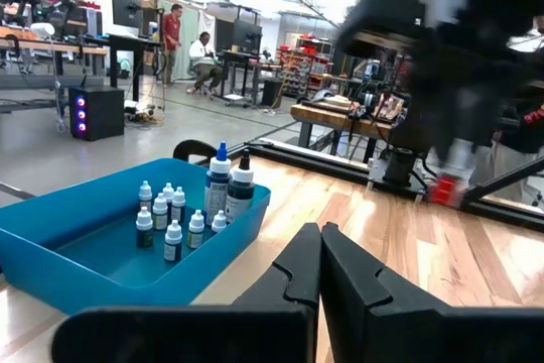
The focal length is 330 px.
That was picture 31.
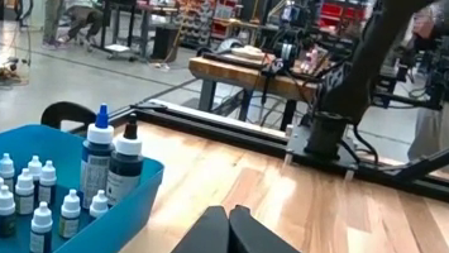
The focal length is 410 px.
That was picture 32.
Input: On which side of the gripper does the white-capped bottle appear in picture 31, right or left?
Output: left
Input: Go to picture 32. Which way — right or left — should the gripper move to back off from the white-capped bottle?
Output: right
